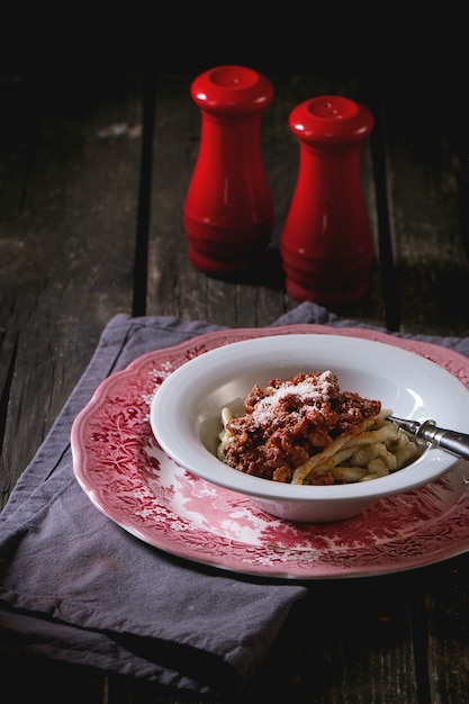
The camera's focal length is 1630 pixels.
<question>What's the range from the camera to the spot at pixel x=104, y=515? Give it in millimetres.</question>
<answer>970 mm, roughly.</answer>
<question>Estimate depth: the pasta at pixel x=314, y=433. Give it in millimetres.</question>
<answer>That's 954 mm.</answer>
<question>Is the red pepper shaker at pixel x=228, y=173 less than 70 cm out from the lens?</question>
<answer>no</answer>
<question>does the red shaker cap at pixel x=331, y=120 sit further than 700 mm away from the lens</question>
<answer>yes</answer>
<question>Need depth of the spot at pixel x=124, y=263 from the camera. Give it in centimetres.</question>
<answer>The camera is 129.5 cm from the spot at pixel x=124, y=263.</answer>
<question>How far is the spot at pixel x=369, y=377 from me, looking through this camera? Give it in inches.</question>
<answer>Its depth is about 40.6 in.</answer>
